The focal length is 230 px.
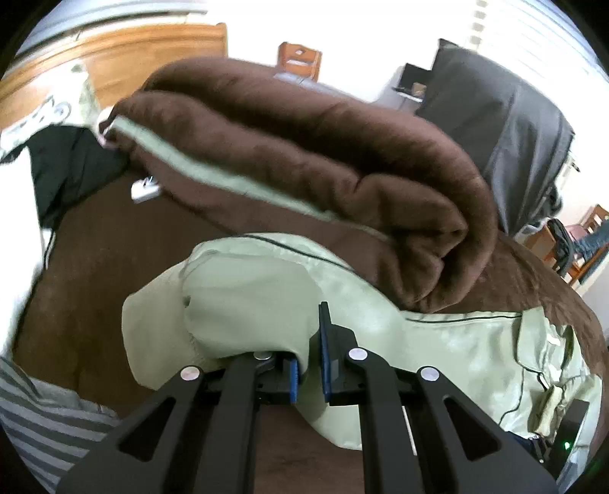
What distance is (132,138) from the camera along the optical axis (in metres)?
0.328

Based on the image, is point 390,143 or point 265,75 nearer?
point 390,143

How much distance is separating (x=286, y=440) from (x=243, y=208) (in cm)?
26.7

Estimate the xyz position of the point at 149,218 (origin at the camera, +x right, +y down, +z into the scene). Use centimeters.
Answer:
(-26.3, -5.5, 32.8)

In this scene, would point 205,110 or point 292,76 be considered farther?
point 292,76

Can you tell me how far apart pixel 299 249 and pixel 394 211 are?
0.105 meters

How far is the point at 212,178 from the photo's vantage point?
0.308m

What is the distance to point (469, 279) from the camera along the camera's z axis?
21.1 cm

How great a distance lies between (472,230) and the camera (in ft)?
0.641

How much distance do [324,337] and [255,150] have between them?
0.261 metres

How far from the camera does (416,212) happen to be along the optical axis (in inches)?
8.12

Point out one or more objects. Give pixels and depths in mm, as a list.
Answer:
- jacket sleeve (236,304): 92 mm

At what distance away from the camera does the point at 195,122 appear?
30.9cm

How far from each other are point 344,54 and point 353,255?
1.625m

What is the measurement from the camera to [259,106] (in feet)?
0.900

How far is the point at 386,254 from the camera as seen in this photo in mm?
234

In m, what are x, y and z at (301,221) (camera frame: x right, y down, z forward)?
(-0.005, -0.033, 0.266)
